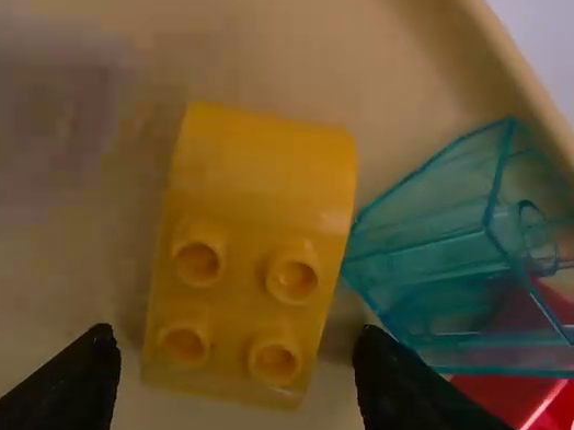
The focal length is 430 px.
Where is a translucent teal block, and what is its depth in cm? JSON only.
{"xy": [454, 256], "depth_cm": 8.0}
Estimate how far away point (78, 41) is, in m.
0.08
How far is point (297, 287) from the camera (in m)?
0.07
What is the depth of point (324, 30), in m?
0.08
